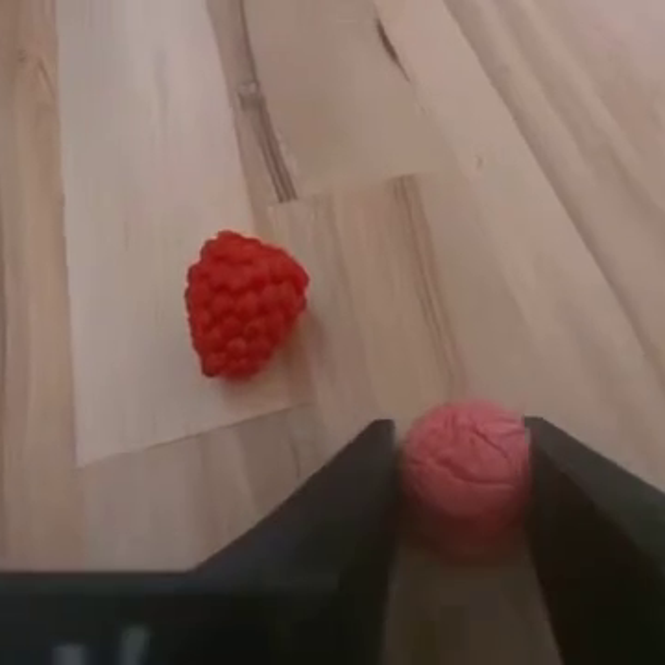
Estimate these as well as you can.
Judging by the image, how wide do you think the red fruit located at (248, 279) is? In mm, please. -> 20 mm.
For this image, determine the depth of the red fruit located at (248, 279). In mm, please. -> 104 mm.
